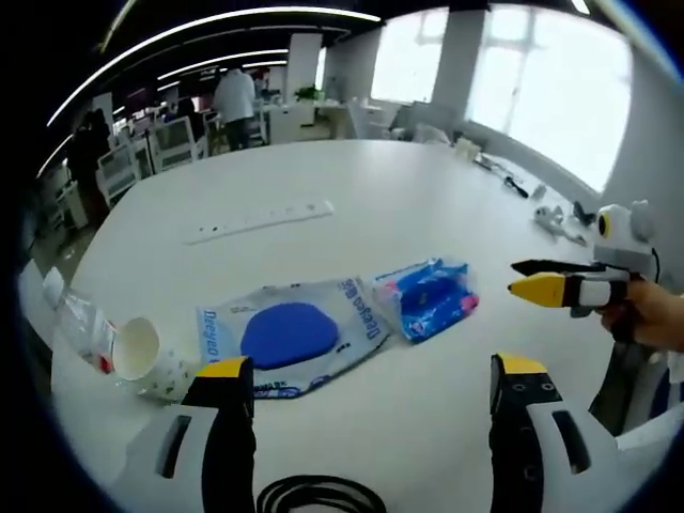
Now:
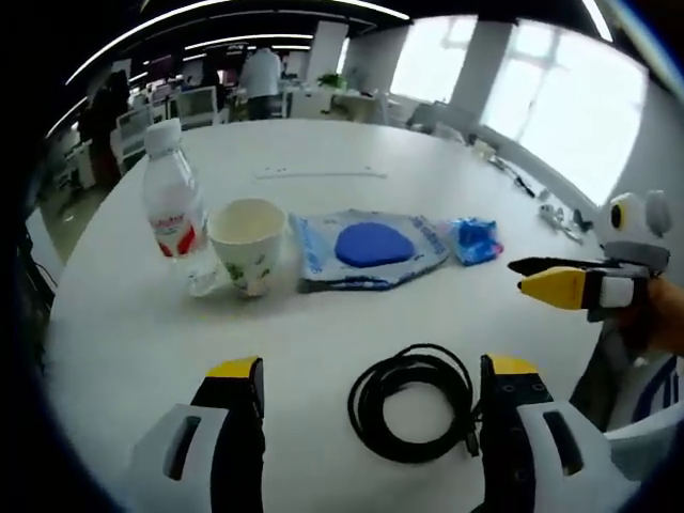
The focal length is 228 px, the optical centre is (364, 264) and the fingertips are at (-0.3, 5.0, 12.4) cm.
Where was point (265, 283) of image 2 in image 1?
[175, 394]
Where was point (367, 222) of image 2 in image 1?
[282, 303]
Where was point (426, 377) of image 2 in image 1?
[332, 500]
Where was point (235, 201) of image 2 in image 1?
[128, 321]
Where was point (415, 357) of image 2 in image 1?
[320, 477]
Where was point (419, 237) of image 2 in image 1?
[349, 314]
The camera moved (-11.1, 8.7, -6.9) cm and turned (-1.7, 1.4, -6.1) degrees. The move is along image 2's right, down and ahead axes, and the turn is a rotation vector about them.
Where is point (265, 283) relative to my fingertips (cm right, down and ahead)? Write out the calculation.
Same point in image 1: (175, 394)
Lens distortion: too large to triangulate
Estimated depth ≈ 20.8 cm
Right of the camera ≈ -9.7 cm
Down from the camera ≈ 1.9 cm
From the fingertips = (right, down, depth) − fingertips = (-9.7, 1.9, 20.8) − (-0.3, 5.0, 12.4) = (-9.4, -3.1, 8.4) cm
Between the fingers? no
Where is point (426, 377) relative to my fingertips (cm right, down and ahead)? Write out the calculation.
Same point in image 1: (332, 500)
Lens distortion: too large to triangulate
Estimated depth ≈ 18.8 cm
Right of the camera ≈ 5.9 cm
Down from the camera ≈ 10.6 cm
From the fingertips = (right, down, depth) − fingertips = (5.9, 10.6, 18.8) − (-0.3, 5.0, 12.4) = (6.2, 5.6, 6.4) cm
Between the fingers? no
